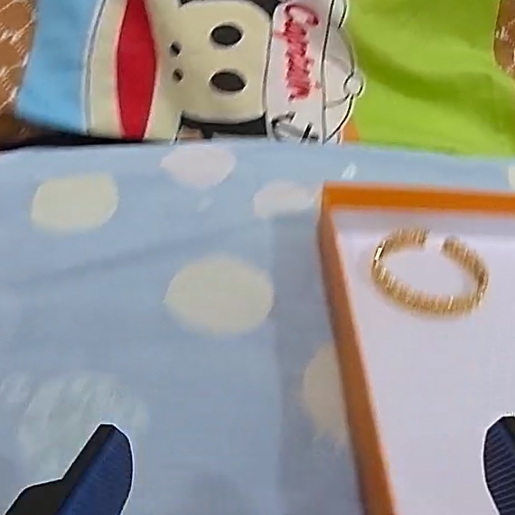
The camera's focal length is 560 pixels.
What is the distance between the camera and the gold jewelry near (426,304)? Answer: 261 millimeters.
